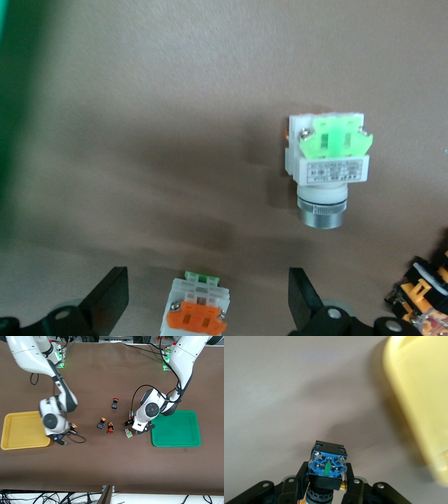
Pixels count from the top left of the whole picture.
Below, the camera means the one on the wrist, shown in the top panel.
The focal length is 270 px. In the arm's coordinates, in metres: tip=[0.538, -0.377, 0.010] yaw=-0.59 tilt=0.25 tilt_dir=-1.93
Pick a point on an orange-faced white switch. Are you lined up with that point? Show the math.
Orange-faced white switch: at (197, 309)
Going straight down, the gripper lands at: (209, 256)
Error right in the picture ≈ -0.009 m
Error up in the picture ≈ -0.029 m
Picture right, in the arm's axes = (cos(yaw), sin(yaw)) = (cos(-0.59), sin(-0.59)) = (0.831, -0.556)
Picture up, in the arm's axes = (-sin(yaw), cos(yaw)) = (0.556, 0.831)
Move = error right × picture right + error up × picture up = -0.009 × (0.831, -0.556) + (-0.029) × (0.556, 0.831) = (-0.024, -0.019) m
Goal = tip + move = (0.538, -0.377) + (-0.024, -0.019) = (0.514, -0.396) m
Length of the move = √((-0.024)² + (-0.019)²) = 0.031 m
Lined up (within 0.02 m)? 0.031 ≥ 0.02, so no
